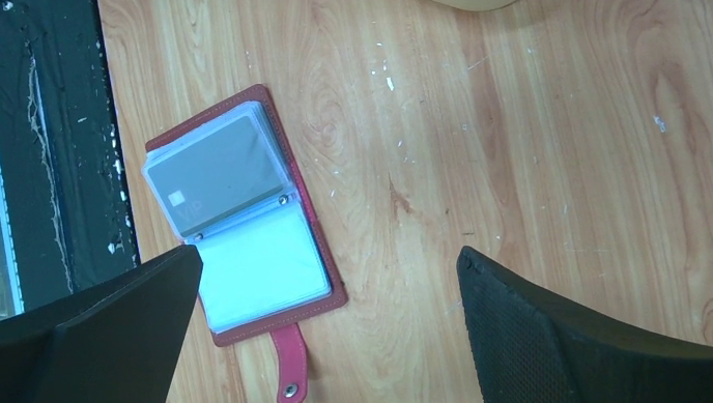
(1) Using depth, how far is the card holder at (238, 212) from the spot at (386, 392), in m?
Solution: approx. 0.152m
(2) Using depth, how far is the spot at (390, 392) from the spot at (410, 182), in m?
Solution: approx. 0.135m
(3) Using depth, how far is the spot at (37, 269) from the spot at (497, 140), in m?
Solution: approx. 0.368m
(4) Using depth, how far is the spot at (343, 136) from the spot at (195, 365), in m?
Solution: approx. 0.199m
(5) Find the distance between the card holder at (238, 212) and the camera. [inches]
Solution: approx. 11.7in
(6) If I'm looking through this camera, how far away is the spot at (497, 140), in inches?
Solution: approx. 10.6in
